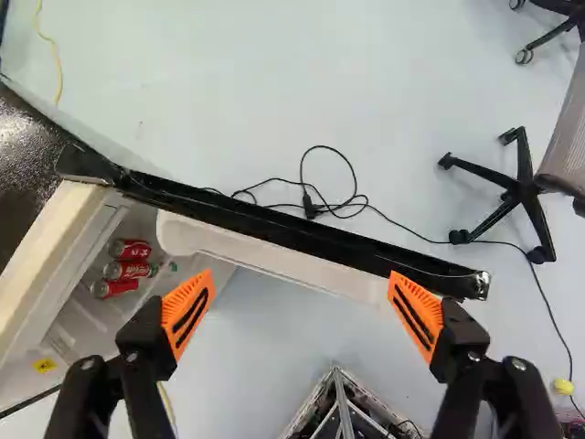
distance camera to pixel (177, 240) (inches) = 13.7
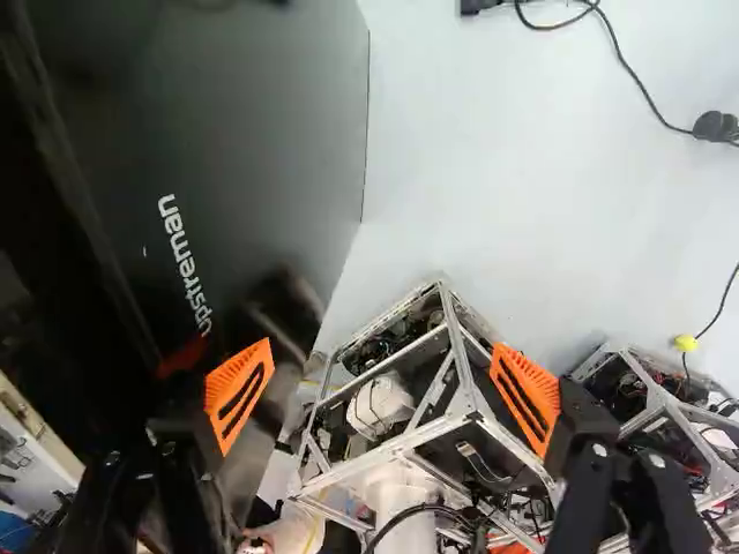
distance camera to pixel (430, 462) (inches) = 23.2
